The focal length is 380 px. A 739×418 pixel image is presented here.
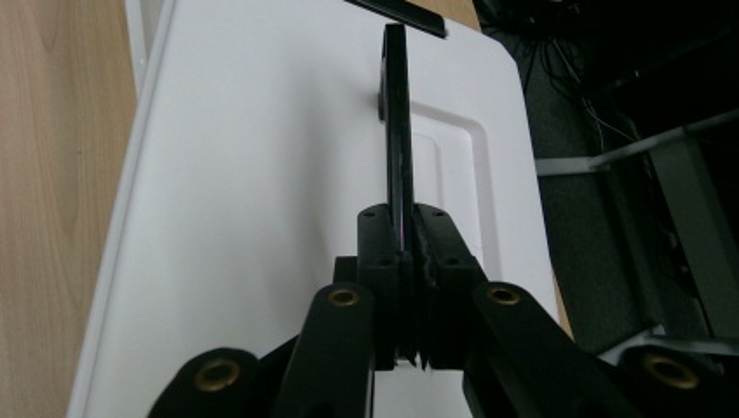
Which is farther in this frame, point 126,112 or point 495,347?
point 126,112

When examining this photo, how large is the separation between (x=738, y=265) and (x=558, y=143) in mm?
727

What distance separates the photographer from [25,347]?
24.7 centimetres

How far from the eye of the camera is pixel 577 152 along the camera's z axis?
1589mm

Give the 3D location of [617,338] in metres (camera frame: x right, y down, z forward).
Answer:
(0.973, 0.509, 1.469)

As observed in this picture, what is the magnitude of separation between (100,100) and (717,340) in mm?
1864

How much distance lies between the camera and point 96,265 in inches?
10.75

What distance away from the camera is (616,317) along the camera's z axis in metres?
1.488

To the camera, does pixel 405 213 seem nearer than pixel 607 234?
Yes

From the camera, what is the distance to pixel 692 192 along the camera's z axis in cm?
133.3

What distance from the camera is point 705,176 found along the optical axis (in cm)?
132.3

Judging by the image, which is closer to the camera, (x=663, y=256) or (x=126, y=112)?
(x=126, y=112)

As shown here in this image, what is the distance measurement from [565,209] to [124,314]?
1.608 m

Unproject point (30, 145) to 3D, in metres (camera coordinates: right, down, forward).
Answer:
(-0.243, -0.045, 0.270)

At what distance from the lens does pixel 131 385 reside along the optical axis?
10.4cm

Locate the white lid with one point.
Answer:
(262, 175)

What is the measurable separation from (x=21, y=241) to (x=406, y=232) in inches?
11.36

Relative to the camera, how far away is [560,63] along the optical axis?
5.428 feet
